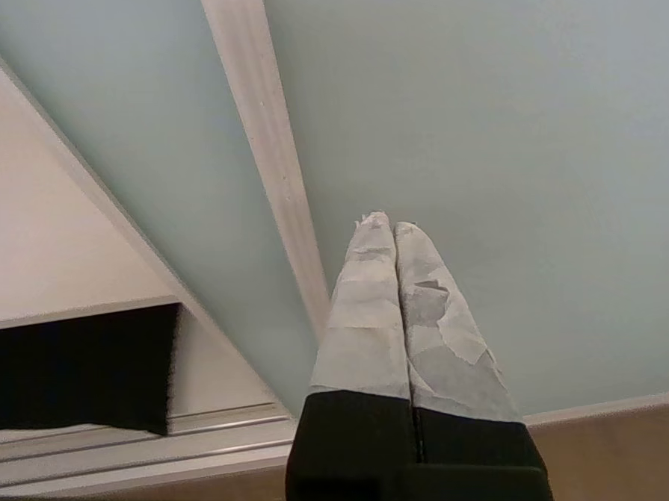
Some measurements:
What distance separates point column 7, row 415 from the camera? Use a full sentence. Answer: Along the camera's viewing axis, point column 7, row 415 is 78.3 centimeters out.
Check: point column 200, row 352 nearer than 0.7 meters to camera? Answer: No.
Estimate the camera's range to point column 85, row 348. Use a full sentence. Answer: The camera sees point column 85, row 348 at a depth of 83.4 centimeters.
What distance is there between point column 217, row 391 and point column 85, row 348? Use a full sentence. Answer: Measured in 3D, the distance from point column 217, row 391 to point column 85, row 348 is 23.8 centimeters.
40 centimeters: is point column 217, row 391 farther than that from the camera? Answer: Yes.
